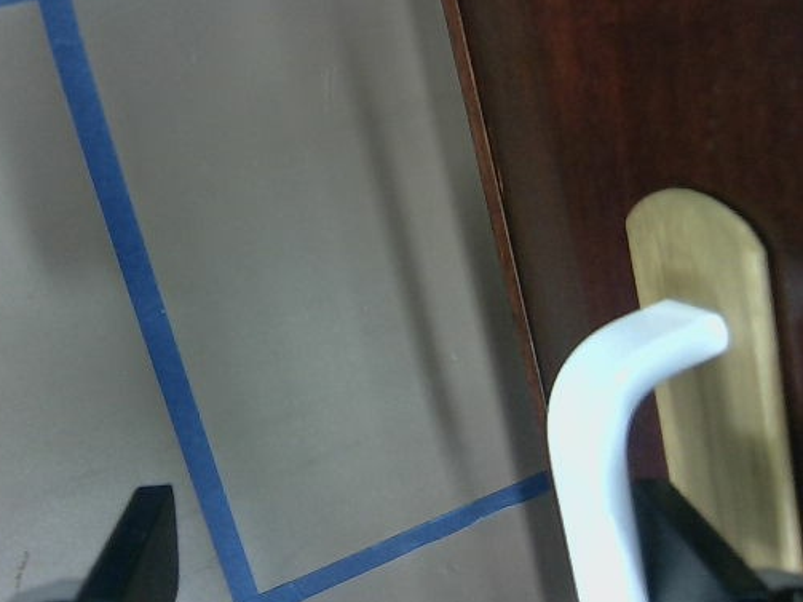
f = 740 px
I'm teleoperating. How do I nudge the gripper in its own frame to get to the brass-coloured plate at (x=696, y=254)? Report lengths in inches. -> Go 2.6in to the right, 2.1in up and 0.2in forward.
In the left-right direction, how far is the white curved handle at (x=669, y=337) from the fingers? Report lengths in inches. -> About 2.2in to the right.
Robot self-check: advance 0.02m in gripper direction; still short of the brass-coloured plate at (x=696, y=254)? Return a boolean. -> false
